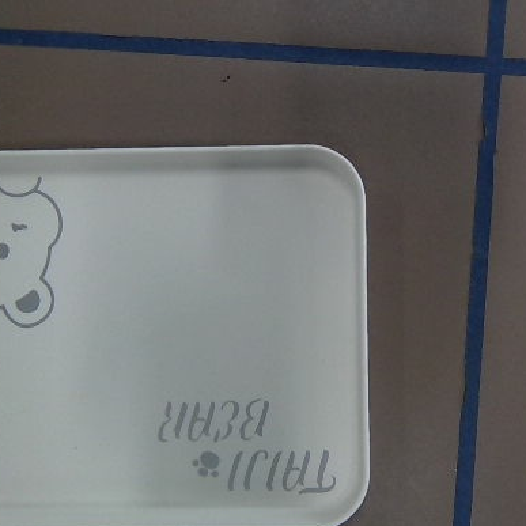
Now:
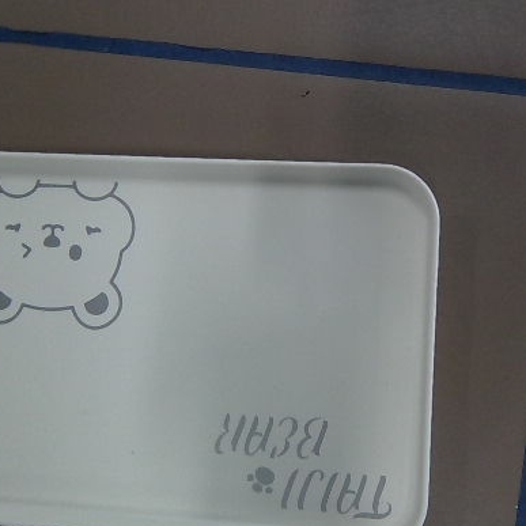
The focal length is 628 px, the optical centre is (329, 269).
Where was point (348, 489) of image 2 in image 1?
[293, 466]
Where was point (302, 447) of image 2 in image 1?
[245, 429]
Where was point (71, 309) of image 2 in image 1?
[2, 308]
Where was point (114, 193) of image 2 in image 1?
[38, 188]
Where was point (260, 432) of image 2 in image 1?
[202, 418]
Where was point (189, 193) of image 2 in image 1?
[115, 184]
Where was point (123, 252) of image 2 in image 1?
[51, 247]
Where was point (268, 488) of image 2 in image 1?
[214, 472]
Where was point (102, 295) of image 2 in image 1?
[33, 292]
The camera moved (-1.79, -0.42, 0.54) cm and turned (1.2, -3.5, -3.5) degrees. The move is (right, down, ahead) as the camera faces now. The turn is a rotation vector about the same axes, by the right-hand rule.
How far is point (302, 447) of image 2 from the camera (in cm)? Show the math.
In image 1: (245, 429)
Lens distortion: small
Without the rotation = (245, 429) rotated by (-1.2, 3.5, 3.5) degrees = (273, 438)
Parallax in x = 273 - 302 = -29 px
Pixels from centre = 273 - 329 = -56 px
Depth = (focal length · move right - pixels from centre · move ahead) / parallax = (628 · (-1.79) - (-56) · 0.54) / (-29) = (-1124.12 - (-30.24)) / (-29) = -1093.88 / (-29) = 37.7 cm
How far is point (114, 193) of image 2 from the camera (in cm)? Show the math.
In image 1: (38, 188)
Lens distortion: small
Without the rotation = (38, 188) rotated by (-1.2, 3.5, 3.5) degrees = (89, 187)
Parallax in x = 89 - 114 = -25 px
Pixels from centre = 89 - 329 = -240 px
Depth = (focal length · move right - pixels from centre · move ahead) / parallax = (628 · (-1.79) - (-240) · 0.54) / (-25) = (-1124.12 - (-129.6)) / (-25) = -994.52 / (-25) = 39.8 cm
